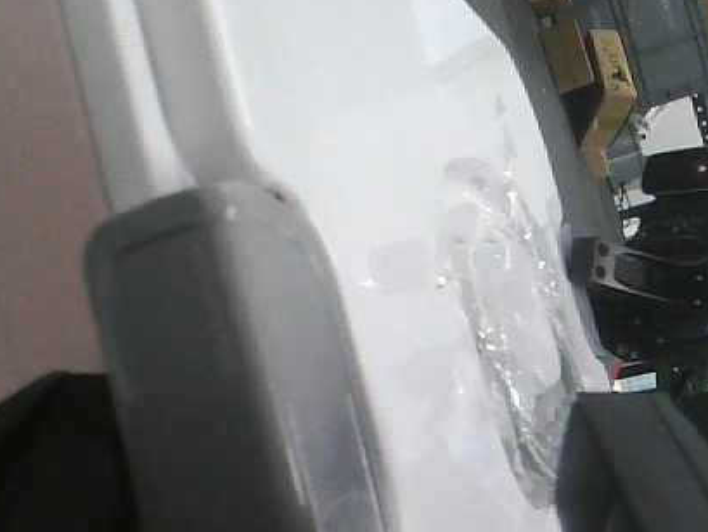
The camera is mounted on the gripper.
### For my depth test, please say which of the grey latch at (220, 402) and the surface at (395, 347) is the farther object.
The surface at (395, 347)

### hey which is further back, the surface at (525, 404) or the surface at (390, 155)
The surface at (525, 404)

### Given the surface at (263, 208) and the surface at (553, 392), return the one closer to the camera.
The surface at (263, 208)

### what depth is the surface at (376, 56) at
Measure in cm. Round it.
18 centimetres

### Tell me the distance from the viewpoint to the surface at (449, 127). Measure in cm. Round it.
21 centimetres

### I'd like to know the distance between the grey latch at (220, 402) and the surface at (553, 392). Measure in cm. Round it.
16 centimetres

